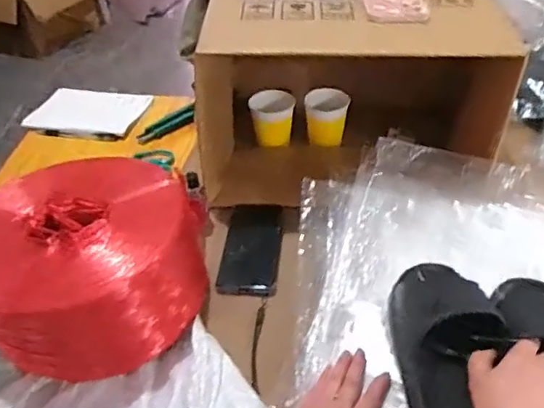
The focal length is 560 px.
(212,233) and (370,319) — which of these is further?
(212,233)

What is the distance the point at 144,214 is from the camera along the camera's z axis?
2.102ft

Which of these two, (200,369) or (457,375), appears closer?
(457,375)

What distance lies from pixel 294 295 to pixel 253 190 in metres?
0.27

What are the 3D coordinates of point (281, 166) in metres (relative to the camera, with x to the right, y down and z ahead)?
(0.017, -0.061, 0.934)

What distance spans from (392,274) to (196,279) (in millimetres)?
239

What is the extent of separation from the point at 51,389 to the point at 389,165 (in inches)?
19.72

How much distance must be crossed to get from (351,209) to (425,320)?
0.20m

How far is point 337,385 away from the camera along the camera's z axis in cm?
57.7

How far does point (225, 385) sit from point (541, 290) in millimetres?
382

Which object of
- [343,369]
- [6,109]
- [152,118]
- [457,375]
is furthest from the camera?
[6,109]

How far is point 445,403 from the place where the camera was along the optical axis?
0.52 meters

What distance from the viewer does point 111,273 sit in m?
0.58

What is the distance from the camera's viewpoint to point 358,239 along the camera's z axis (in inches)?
27.77

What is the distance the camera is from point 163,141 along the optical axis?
3.383ft

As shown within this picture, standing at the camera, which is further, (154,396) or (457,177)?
(457,177)

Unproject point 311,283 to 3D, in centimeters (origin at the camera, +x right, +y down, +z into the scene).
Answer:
(4.8, 9.5, 66.5)

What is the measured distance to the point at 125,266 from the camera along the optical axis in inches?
22.94

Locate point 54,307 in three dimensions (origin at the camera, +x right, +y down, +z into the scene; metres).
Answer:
(-0.223, 0.107, 0.586)

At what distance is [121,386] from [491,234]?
49.4 cm

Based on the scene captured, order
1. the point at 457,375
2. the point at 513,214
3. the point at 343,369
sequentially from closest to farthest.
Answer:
the point at 457,375, the point at 343,369, the point at 513,214

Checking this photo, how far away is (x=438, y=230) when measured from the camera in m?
0.73

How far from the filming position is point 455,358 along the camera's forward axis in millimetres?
540
